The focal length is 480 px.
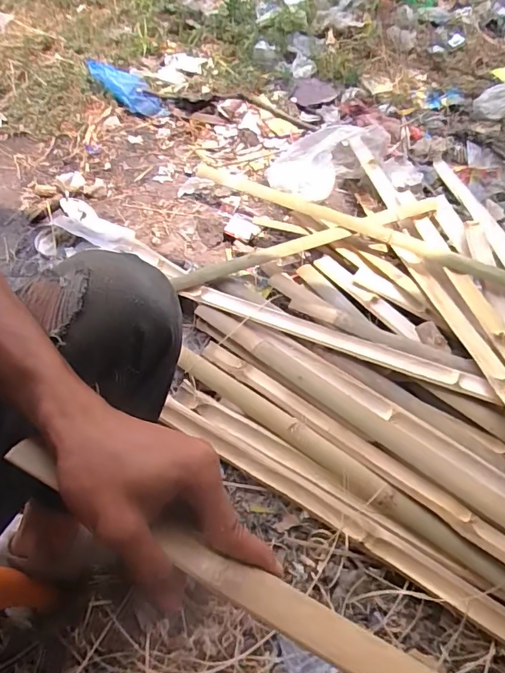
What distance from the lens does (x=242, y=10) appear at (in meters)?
1.453

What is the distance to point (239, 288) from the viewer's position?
94.1 centimetres

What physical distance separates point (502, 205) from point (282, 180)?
22.80 inches

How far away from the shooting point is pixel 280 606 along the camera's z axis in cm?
27.2

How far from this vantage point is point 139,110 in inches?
49.98

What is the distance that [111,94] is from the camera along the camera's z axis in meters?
1.257

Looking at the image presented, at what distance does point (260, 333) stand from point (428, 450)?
34.3 centimetres

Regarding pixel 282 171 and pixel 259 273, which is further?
pixel 282 171

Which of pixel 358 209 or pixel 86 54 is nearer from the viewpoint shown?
pixel 358 209

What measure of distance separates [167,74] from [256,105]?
0.293m

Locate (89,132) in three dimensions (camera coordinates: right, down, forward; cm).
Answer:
(-41.8, -52.6, 120.1)

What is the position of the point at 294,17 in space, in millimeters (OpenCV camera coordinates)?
(132, -1006, 1477)

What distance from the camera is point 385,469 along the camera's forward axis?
2.422 feet

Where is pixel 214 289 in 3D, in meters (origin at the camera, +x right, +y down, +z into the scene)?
(-0.076, -0.096, 0.952)

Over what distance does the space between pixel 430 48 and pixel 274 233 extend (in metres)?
0.999

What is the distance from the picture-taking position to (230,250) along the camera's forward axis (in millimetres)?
1052

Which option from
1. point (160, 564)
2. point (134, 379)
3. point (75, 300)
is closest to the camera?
point (160, 564)

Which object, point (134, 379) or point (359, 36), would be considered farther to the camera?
point (359, 36)

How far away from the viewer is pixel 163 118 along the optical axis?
4.173 feet

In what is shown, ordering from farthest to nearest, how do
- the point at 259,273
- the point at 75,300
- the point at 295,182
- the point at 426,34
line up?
the point at 426,34 → the point at 295,182 → the point at 259,273 → the point at 75,300

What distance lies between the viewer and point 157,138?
1248 millimetres

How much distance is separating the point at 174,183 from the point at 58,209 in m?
0.284

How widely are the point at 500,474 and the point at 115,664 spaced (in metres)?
0.590
